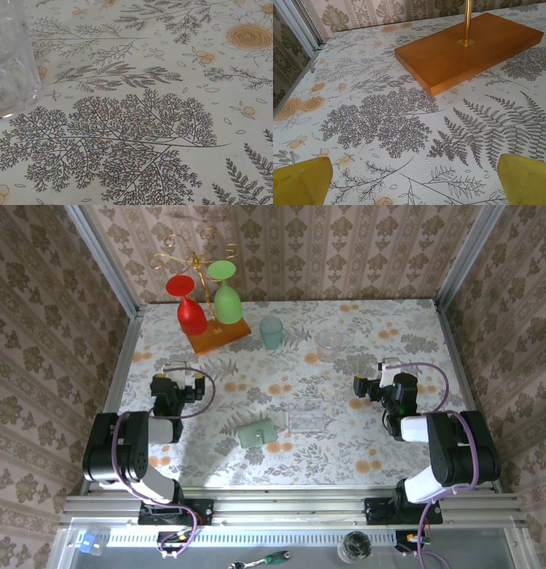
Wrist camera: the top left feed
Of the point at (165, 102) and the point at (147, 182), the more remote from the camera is the point at (165, 102).
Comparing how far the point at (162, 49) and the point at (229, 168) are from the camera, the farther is the point at (162, 49).
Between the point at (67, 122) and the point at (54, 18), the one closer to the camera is the point at (67, 122).
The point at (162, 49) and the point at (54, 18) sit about 13cm from each other.
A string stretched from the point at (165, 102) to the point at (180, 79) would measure 3cm.
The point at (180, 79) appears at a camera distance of 24cm.
